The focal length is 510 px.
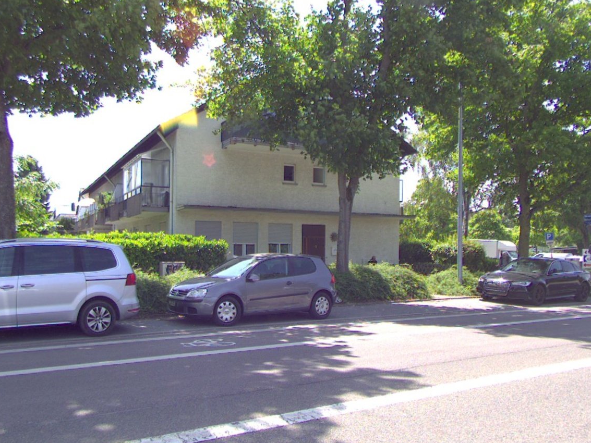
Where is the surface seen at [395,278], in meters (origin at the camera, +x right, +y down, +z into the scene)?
(3.18, 1.80, 17.37)

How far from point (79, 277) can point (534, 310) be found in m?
11.3

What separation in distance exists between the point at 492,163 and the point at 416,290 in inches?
309

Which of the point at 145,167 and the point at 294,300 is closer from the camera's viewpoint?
the point at 294,300

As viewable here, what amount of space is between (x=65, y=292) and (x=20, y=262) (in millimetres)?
914

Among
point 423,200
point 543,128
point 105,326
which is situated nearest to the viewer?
point 105,326

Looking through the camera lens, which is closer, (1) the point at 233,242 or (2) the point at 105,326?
(2) the point at 105,326

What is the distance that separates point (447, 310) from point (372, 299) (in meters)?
2.54

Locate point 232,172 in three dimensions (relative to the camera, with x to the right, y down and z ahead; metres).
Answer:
(-2.87, -2.14, 23.19)

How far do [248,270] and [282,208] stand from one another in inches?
483

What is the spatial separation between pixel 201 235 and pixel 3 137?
29.8 feet

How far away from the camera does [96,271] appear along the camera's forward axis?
8.91 meters

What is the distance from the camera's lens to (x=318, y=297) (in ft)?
39.9

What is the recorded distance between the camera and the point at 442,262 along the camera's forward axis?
82.4 feet

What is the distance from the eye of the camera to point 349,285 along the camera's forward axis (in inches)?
622

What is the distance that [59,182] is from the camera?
15289mm

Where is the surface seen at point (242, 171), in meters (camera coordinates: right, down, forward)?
(-2.48, -2.21, 23.48)

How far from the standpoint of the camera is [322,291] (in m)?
12.3

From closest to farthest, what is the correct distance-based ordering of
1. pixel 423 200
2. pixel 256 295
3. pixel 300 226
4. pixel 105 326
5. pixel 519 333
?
pixel 105 326 → pixel 519 333 → pixel 256 295 → pixel 300 226 → pixel 423 200

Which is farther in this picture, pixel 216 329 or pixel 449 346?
pixel 216 329

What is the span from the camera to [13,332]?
848 cm

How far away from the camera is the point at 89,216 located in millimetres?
35545

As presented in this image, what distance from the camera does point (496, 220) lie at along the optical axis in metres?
64.0
